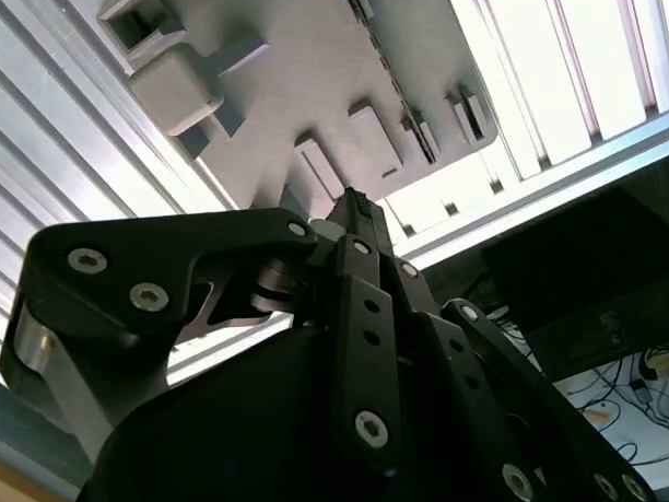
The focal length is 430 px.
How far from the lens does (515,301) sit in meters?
1.18

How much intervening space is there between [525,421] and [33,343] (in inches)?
4.02

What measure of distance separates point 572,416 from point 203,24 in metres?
0.30

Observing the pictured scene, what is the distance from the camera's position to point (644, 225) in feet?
3.51

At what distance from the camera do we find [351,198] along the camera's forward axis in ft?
0.52

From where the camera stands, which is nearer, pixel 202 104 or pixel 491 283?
pixel 202 104

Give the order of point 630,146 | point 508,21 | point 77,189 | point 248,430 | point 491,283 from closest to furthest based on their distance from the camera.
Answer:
point 248,430 → point 508,21 → point 630,146 → point 77,189 → point 491,283

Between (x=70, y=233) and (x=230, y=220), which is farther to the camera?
(x=230, y=220)

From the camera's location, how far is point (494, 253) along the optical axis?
4.389ft

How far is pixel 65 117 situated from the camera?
1.072 feet

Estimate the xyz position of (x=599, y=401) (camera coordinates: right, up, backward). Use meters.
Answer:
(0.909, -0.518, -1.490)

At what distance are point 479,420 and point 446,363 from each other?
14mm

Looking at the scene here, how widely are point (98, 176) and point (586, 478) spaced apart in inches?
14.92

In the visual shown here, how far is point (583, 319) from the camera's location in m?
1.02

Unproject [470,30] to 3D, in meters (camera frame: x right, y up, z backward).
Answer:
(0.092, 0.149, -0.290)

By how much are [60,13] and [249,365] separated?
329mm

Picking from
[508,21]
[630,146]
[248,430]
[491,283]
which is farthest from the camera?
[491,283]

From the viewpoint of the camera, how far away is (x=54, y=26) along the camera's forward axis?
29.3cm

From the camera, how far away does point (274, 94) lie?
1.012 feet

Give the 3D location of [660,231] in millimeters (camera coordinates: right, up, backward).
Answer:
(775, 47, -1029)

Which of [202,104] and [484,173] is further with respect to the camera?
[484,173]

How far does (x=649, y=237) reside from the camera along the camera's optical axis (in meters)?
1.03

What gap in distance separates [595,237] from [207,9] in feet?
3.79
